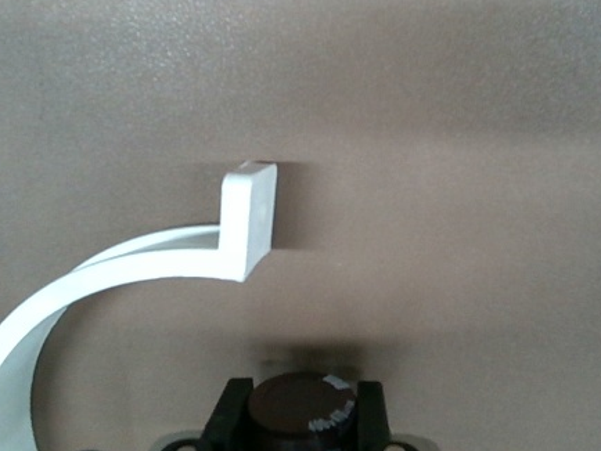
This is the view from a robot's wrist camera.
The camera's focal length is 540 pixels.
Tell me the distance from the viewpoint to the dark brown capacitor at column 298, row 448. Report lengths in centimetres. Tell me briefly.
The dark brown capacitor at column 298, row 448 lies at roughly 12.8 cm from the camera.
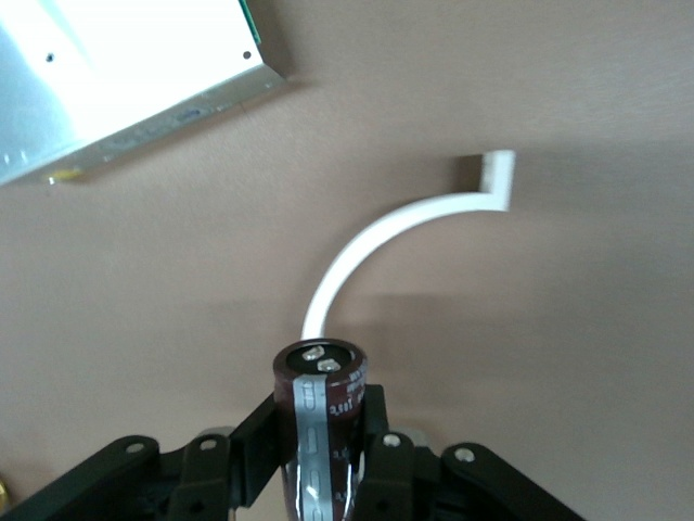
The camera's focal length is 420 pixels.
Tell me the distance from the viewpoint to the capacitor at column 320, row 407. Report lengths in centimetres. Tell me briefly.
The capacitor at column 320, row 407 lies at roughly 12.6 cm from the camera.
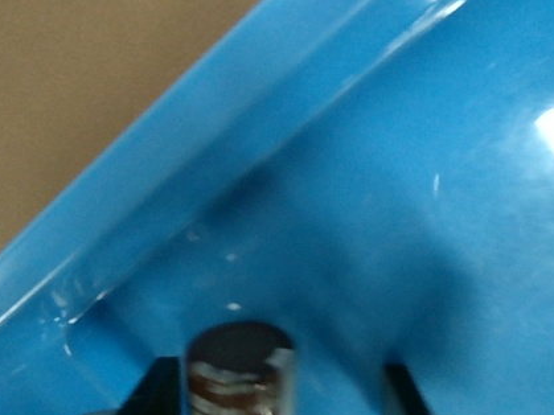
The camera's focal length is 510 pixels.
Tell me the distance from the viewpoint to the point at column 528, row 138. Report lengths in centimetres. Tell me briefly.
The point at column 528, row 138 lies at roughly 12.0 cm from the camera.
